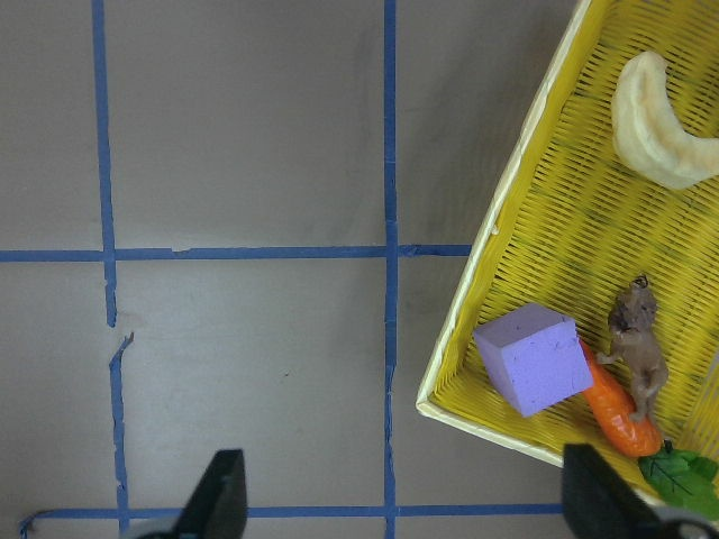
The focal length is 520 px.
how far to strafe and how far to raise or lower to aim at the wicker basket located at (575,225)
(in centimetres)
16.7 centimetres to the right / 6.7 centimetres up.
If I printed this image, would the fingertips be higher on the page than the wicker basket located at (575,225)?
No.
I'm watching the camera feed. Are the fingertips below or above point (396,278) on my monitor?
Below.
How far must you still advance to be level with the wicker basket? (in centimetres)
~29.4 centimetres.
